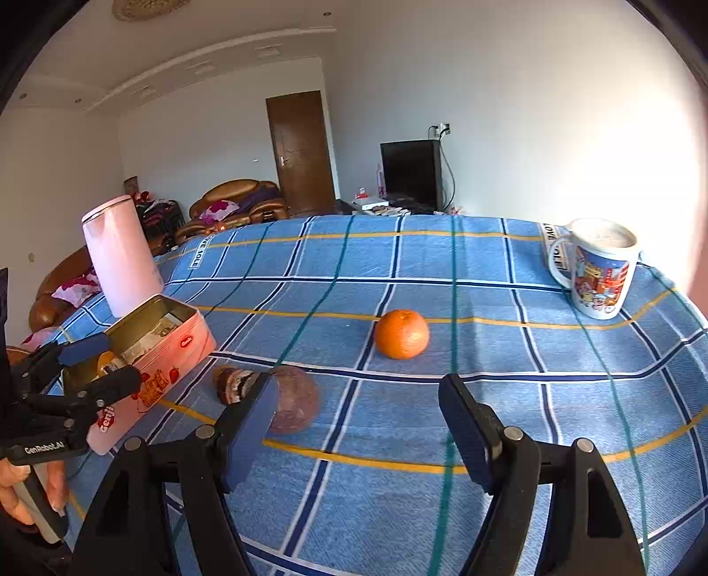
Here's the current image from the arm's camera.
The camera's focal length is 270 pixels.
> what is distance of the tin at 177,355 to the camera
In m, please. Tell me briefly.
Along the camera's viewing axis, the tin at 177,355 is 0.228 meters out.
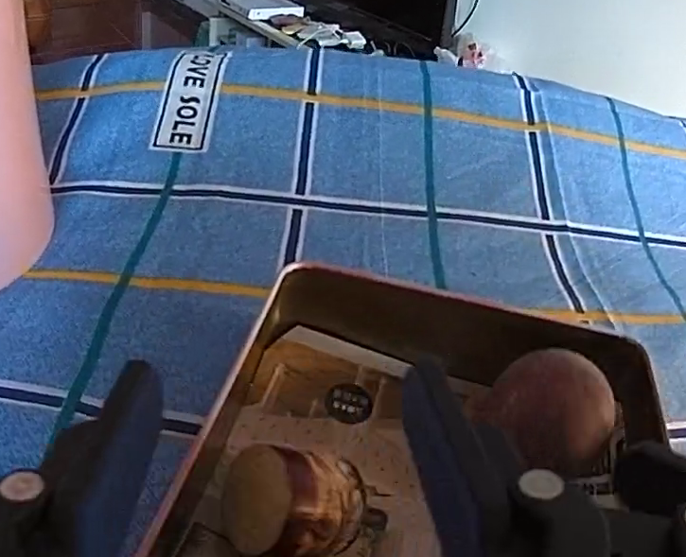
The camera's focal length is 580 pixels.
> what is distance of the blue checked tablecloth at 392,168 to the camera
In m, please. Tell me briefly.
Along the camera's viewing axis, the blue checked tablecloth at 392,168 is 0.349 meters out.
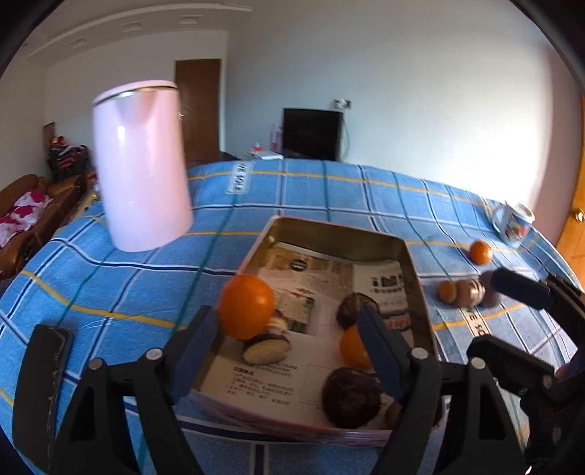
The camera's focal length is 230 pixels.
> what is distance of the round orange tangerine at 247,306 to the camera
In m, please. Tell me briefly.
Along the camera's viewing axis, the round orange tangerine at 247,306 is 0.120 meters out.
